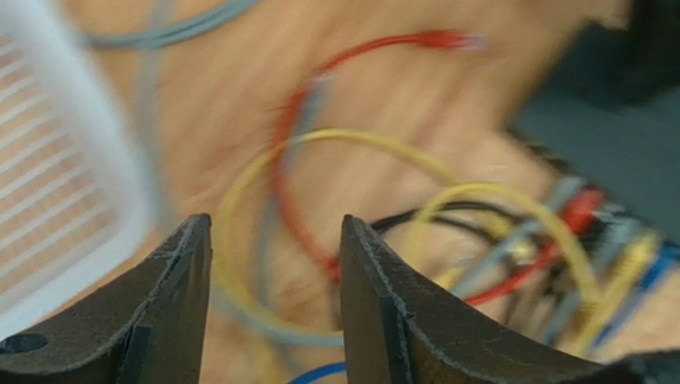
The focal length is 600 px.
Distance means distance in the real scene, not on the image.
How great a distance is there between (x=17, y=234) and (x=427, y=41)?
12.53 inches

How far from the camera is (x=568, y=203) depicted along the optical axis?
0.415 meters

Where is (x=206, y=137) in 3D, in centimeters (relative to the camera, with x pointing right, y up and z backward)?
(-9.5, 3.9, -41.7)

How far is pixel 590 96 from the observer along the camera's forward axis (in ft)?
1.354

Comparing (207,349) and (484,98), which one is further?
(484,98)

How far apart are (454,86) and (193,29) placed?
0.635ft

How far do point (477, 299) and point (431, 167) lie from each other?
3.64 inches

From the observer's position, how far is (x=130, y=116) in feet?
1.361

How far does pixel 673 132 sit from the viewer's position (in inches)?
16.19

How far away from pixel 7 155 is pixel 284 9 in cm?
22.5

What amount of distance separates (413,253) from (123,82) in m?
0.238

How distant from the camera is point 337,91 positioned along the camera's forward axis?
0.429 m

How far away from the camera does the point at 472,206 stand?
1.380 feet

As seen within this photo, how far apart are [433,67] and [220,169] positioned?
169 millimetres

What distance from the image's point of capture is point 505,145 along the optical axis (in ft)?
1.410

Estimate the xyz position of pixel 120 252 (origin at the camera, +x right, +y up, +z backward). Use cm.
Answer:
(-14.3, -3.9, -38.1)

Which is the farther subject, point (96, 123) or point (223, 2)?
point (223, 2)

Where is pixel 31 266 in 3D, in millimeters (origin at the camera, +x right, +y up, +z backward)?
(-209, -51, -389)

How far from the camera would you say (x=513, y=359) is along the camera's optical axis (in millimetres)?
73

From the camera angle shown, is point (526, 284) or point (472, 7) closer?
point (526, 284)

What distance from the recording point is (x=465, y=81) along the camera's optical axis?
1.431 feet
